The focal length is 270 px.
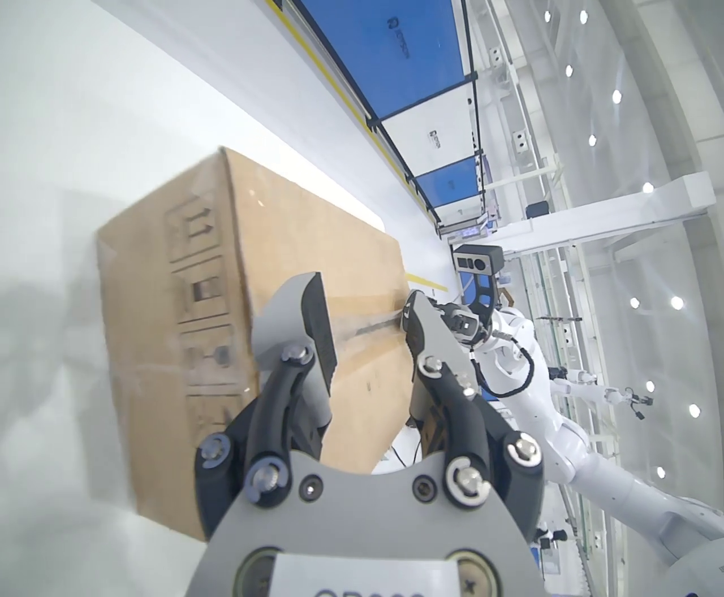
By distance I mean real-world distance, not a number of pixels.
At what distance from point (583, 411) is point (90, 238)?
27.192ft

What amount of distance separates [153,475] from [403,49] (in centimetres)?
289.5

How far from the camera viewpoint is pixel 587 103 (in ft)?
16.89

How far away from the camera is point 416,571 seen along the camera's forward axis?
0.05 metres

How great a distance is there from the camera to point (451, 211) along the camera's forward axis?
545.7cm

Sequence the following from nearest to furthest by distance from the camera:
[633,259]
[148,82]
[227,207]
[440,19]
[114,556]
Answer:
[227,207]
[114,556]
[148,82]
[440,19]
[633,259]

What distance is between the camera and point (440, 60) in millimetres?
2200

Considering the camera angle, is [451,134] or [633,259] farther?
[633,259]

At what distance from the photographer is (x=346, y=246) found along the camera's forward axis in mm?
254

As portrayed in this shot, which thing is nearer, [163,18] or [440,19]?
[163,18]

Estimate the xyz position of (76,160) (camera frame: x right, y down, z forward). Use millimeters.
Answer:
(-242, -114, 204)

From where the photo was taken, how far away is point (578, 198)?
546.8 cm

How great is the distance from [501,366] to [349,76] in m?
2.81

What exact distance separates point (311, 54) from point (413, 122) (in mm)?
1346

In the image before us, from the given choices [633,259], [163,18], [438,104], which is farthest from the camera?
[633,259]

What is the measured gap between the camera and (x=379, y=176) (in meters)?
2.98

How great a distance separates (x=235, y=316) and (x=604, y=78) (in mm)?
7815

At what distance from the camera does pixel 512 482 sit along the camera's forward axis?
2.47 inches

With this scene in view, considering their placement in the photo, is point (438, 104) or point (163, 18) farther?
point (438, 104)

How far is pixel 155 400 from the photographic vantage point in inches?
6.90

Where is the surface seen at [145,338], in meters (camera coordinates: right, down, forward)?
(-0.154, 0.028, 0.179)

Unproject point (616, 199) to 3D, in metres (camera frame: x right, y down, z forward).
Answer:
(4.840, -1.940, 5.001)

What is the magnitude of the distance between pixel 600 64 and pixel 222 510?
7974 millimetres
